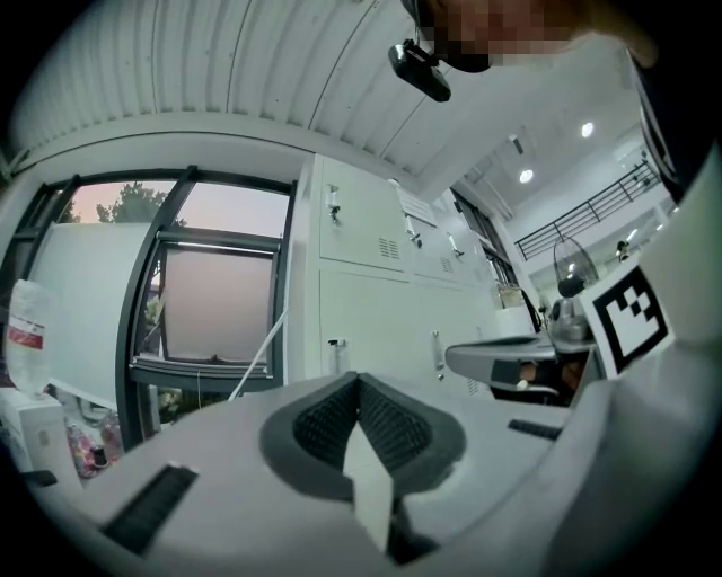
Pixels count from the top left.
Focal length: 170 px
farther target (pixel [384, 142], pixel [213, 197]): Pixel [384, 142]
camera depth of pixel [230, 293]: 92.0 cm
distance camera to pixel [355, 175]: 55.6 cm
